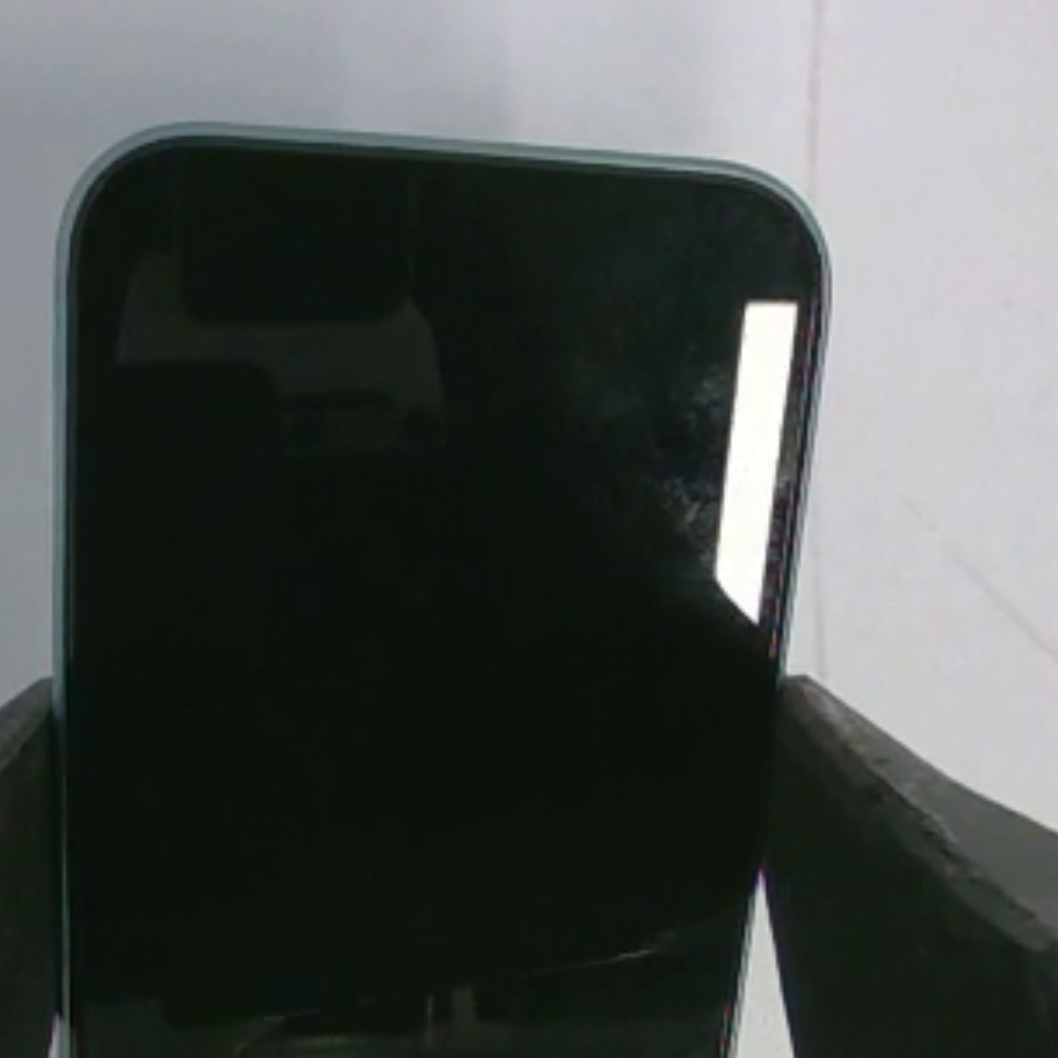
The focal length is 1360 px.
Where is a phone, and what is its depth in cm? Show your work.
Position in the image: (436, 426)
Edge pixels: (63, 745), (762, 765)
Size in pixels = sqrt((762 - 63)^2 + (765 - 745)^2) = 699 px
Actual size ≈ 6.9 cm
Distance from the camera = focal length * actual size / size in pixels = 1360 * 6.9 / 699 = 13.4 cm
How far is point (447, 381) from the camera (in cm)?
12.5
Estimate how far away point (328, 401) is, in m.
0.124
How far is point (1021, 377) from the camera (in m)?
0.184
